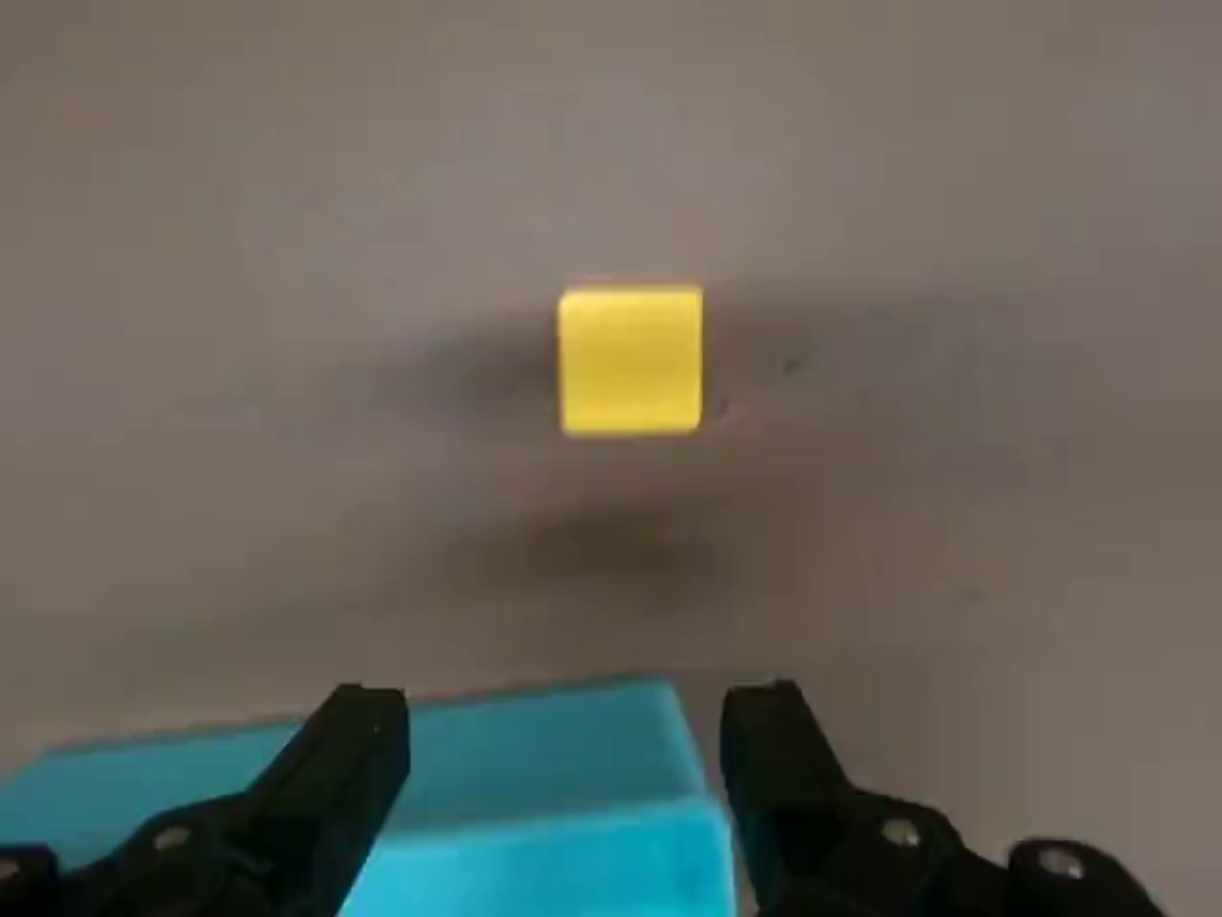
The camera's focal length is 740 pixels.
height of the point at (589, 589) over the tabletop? 0.0 centimetres.
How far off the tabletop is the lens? 30.3 centimetres.
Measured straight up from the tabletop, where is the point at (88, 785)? 3.0 centimetres.
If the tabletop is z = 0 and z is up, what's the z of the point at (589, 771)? 6.6 centimetres.
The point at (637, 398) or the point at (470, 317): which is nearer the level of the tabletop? The point at (470, 317).
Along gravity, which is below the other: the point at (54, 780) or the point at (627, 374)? The point at (54, 780).
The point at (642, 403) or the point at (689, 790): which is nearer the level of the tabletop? The point at (642, 403).
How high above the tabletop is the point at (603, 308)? 4.9 centimetres.
